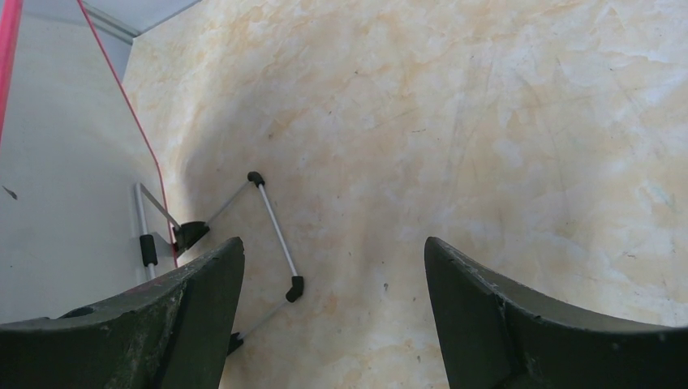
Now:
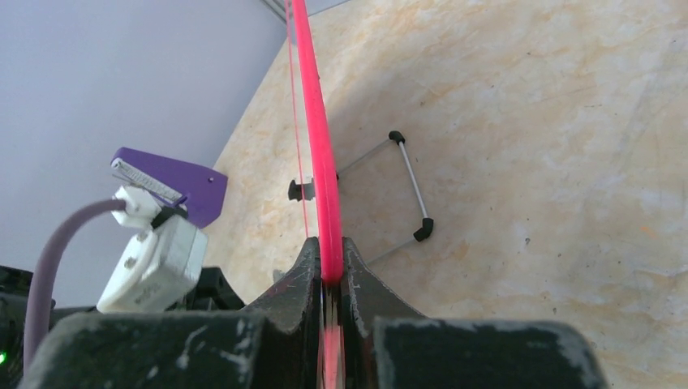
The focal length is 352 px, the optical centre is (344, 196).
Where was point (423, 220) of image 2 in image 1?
[293, 278]
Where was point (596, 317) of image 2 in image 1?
hidden
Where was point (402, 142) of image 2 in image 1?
[262, 184]
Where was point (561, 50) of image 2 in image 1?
[384, 68]
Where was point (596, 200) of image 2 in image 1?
[436, 236]
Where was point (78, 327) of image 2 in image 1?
on the gripper
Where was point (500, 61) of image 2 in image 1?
[332, 83]
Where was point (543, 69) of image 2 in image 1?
[372, 90]
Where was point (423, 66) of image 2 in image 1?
[265, 91]
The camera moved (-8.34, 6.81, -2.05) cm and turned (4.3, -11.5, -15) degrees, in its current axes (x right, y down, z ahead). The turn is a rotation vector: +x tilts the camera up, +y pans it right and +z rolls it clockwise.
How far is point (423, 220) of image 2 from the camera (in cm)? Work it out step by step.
Match in image 1: (293, 278)
Lens distortion: small
Corrected for the turn = (293, 278) rotated by (-4.3, 11.5, 15) degrees = (340, 298)
Disparity in x = 340 - 423 = -83 px
Pixels from centre = 340 - 344 = -4 px
Depth = (focal length × move right - pixels from centre × move ahead) / disparity = (352 × (-8.34) - (-4) × (-2.05)) / (-83) = (-2935.68 - 8.2) / (-83) = -2943.88 / (-83) = 35.5 cm
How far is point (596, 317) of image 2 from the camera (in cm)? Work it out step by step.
Match in image 1: hidden, so can't triangulate
Depth by eye ≈ 22.9 cm
